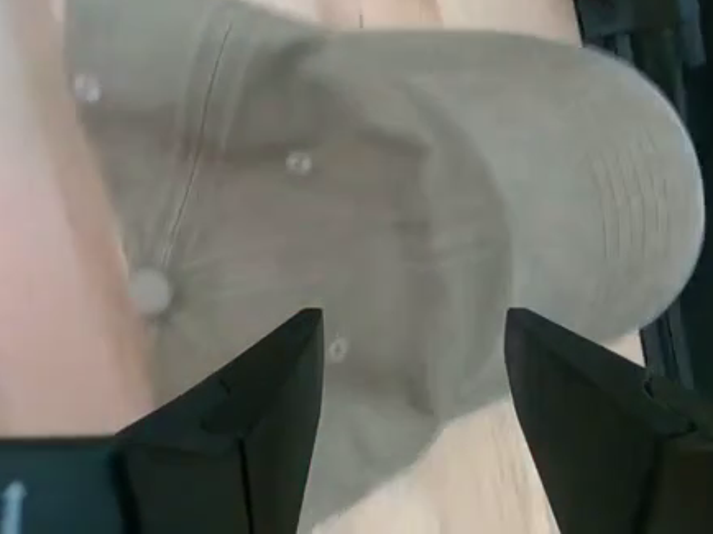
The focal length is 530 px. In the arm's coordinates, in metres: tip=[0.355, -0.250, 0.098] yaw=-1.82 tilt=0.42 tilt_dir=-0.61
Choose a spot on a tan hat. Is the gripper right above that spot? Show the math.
Tan hat: pixel (418, 179)
Where the gripper would land: (364, 307)
Error right in the image ~ 0.013 m
Error up in the image ~ 0.042 m
Image right, in the arm's axes = (cos(yaw), sin(yaw)) = (cos(-1.82), sin(-1.82)) = (-0.247, -0.969)
Image up, in the arm's axes = (-sin(yaw), cos(yaw)) = (0.969, -0.247)
Move = error right * image right + error up * image up = 0.013 * (-0.247, -0.969) + 0.042 * (0.969, -0.247) = (0.037, -0.023) m
New position = tip + move = (0.355, -0.250) + (0.037, -0.023) = (0.392, -0.273) m
Length of the move = sqrt(0.037**2 + (-0.023)**2) = 0.044 m
Lined up (within 0.02 m)? 0.044 >= 0.02, so no
